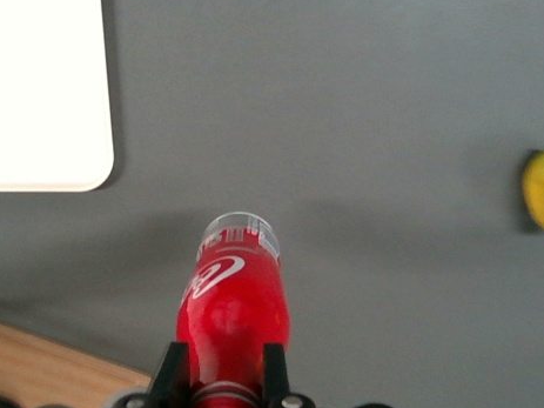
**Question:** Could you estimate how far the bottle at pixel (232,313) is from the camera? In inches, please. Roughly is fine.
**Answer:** 7 in.

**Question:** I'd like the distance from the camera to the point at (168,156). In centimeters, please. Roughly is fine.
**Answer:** 41 cm.

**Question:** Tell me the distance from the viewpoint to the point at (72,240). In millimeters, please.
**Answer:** 428 mm.

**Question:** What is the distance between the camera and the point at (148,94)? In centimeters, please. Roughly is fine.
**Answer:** 40 cm.

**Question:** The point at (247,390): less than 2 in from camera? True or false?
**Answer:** False.

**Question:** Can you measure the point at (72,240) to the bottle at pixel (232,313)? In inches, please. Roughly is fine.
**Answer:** 12 in.

